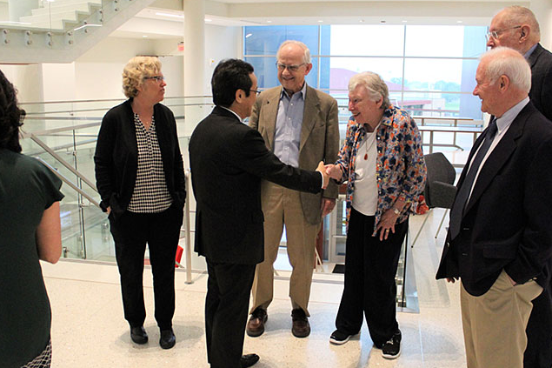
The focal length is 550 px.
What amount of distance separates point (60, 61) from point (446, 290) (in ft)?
25.1

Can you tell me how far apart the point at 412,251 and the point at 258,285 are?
2.27 m

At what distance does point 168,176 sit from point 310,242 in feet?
3.13

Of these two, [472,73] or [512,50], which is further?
[472,73]

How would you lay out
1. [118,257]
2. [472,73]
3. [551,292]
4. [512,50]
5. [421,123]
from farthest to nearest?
1. [472,73]
2. [421,123]
3. [118,257]
4. [551,292]
5. [512,50]

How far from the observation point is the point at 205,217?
254cm

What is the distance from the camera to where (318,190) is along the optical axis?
2.65 meters

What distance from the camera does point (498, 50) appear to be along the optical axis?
2.14 m

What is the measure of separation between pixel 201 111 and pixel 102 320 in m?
9.60

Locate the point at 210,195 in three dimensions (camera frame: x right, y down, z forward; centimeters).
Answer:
(-30, 5, 248)

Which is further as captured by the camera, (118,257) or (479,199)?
(118,257)

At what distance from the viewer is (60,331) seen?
3413 mm

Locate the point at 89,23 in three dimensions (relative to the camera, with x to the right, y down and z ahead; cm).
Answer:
(-326, -280, 962)

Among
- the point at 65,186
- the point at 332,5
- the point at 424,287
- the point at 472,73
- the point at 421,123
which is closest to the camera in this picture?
the point at 424,287

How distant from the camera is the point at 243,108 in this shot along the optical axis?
259cm

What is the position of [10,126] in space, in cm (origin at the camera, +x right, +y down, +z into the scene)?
(-77, -17, 160)

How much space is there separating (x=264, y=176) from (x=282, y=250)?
5732 millimetres

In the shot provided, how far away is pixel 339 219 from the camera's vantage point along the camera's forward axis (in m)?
5.42

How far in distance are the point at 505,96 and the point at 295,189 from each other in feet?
3.20

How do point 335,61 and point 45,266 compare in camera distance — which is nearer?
point 45,266

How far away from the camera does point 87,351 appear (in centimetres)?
318

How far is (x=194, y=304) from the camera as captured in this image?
386 cm

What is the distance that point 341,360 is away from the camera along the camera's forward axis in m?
3.05
